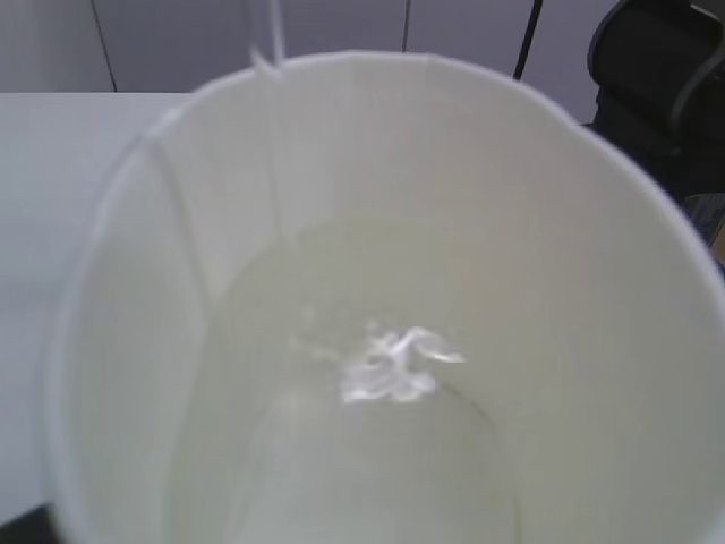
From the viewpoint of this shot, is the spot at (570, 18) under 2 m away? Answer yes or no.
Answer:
Yes
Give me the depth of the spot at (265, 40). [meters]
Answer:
1.47 m
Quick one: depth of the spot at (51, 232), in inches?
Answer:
14 in
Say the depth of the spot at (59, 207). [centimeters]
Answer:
38 cm
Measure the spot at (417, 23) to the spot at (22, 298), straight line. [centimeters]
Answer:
144 cm
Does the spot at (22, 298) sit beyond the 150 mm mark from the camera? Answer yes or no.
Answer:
Yes
